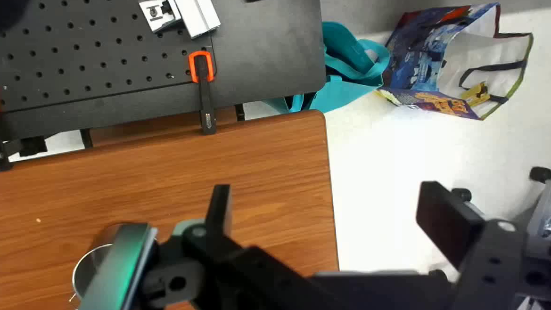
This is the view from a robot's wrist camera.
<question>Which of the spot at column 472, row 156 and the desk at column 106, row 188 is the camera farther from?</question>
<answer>The spot at column 472, row 156.</answer>
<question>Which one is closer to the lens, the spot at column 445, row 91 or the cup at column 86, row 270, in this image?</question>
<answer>Should be the cup at column 86, row 270.</answer>
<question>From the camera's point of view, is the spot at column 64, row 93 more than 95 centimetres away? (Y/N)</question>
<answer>N</answer>
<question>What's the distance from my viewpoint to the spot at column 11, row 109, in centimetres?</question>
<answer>Looks like 42.1 centimetres.</answer>
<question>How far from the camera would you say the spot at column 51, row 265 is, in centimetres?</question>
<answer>Roughly 46.1 centimetres.</answer>
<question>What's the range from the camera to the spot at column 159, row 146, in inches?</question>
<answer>I'd say 17.8 inches.</answer>
